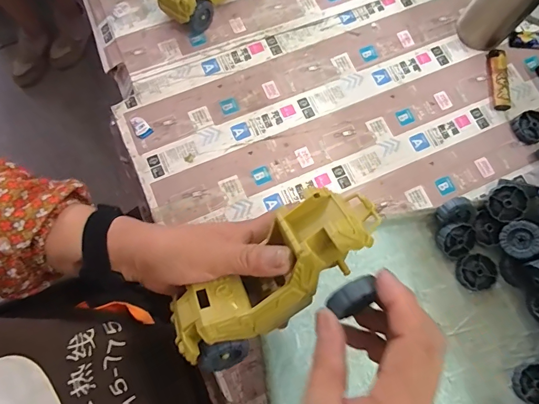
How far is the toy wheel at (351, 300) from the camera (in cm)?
26.4
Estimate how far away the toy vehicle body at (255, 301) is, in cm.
27.6
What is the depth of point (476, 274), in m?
0.40
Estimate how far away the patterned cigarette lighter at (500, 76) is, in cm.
47.3
